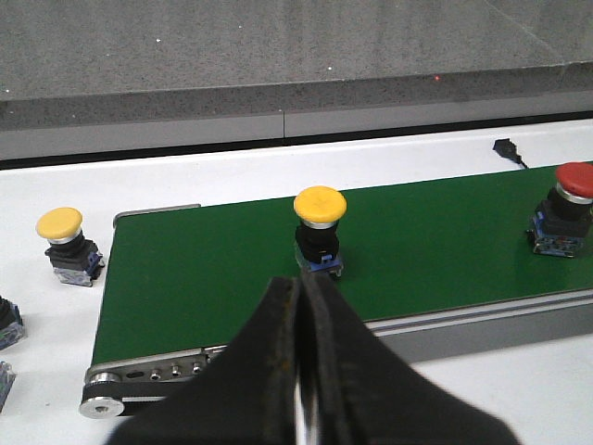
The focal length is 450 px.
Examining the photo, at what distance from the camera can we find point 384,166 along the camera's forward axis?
1.936ft

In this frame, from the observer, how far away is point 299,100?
1.901 ft

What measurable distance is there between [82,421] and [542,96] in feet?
2.176

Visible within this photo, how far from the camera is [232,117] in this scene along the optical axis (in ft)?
1.924

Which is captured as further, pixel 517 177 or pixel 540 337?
pixel 517 177

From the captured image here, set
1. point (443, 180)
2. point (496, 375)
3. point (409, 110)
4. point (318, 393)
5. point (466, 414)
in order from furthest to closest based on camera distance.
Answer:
point (409, 110)
point (443, 180)
point (496, 375)
point (318, 393)
point (466, 414)

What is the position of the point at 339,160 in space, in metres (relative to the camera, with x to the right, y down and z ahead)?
(0.056, -0.054, 0.601)

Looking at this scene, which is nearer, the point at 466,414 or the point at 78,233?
the point at 466,414

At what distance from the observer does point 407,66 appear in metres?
0.590

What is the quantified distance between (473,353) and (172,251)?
0.895 feet

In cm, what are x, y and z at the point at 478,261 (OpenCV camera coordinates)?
(15.1, 5.0, 37.9)

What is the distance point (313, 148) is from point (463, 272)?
0.993 ft

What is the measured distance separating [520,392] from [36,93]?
0.585m

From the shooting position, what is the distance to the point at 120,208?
53.3 cm

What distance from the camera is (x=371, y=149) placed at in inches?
24.33

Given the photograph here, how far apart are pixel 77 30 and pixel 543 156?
0.680 meters

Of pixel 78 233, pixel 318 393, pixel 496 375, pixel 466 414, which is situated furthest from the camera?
pixel 78 233

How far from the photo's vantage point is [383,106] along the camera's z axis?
60.9 cm

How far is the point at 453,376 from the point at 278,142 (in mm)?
371

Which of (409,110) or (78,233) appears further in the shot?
(409,110)

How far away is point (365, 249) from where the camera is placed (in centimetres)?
39.0

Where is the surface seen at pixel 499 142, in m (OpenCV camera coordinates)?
(0.269, -0.079, 0.608)

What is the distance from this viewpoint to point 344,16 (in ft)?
2.379
